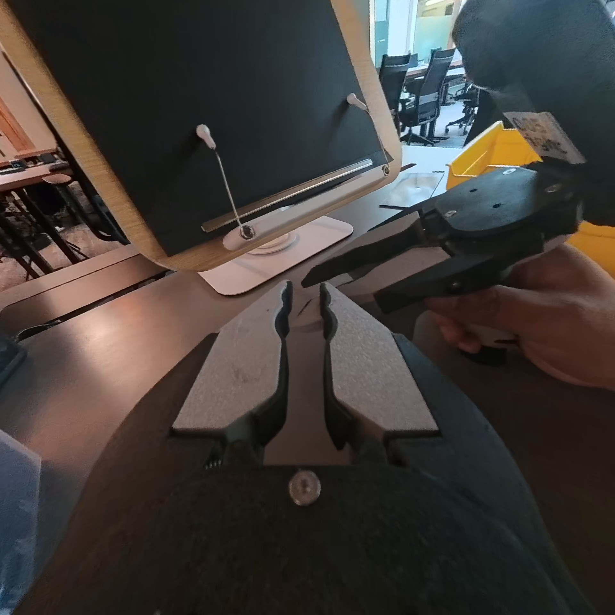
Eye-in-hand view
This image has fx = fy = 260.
> whats closer to the camera the book stand at (199, 100) or pixel (369, 374)
Format: JSON
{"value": "pixel (369, 374)"}
> If I drew a straight line from the book stand at (199, 100) to pixel (151, 514), how long would it be? Answer in centimeters. Format: JSON
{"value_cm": 27}
> Looking at this photo, would you say pixel (151, 514) is nearer to the camera than pixel (102, 317)? Format: JSON
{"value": true}
> how far away is pixel (71, 93) from the camera in this shot
Answer in centimeters. Format: JSON
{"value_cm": 17}
> At what distance from the camera does pixel (38, 371) appear? Answer in centimeters. Format: JSON
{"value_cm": 26}
> Hey, which is nearer the camera, pixel (103, 130) or pixel (66, 166)? Format: JSON
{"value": "pixel (103, 130)"}
